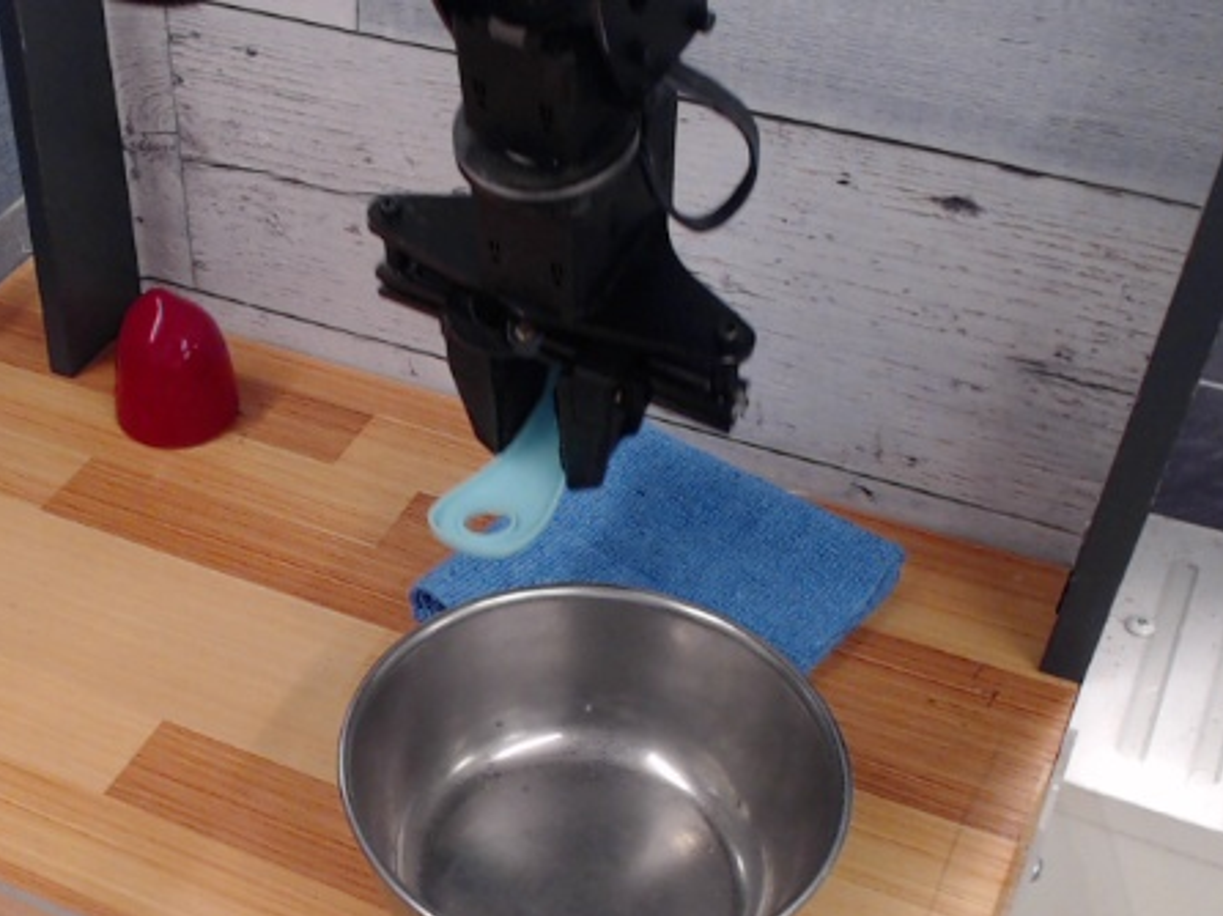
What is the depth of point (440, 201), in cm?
41.5
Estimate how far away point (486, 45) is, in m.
0.34
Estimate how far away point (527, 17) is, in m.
0.33
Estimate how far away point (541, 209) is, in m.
0.37
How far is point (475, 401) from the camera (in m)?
0.44
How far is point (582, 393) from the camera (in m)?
0.41
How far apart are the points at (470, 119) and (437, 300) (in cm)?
7.6
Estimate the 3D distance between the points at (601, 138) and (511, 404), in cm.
10.3
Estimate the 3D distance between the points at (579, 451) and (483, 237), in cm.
6.7
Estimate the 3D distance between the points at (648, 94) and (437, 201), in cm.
8.1
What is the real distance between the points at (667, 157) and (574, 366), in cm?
5.3
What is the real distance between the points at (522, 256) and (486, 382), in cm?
5.0
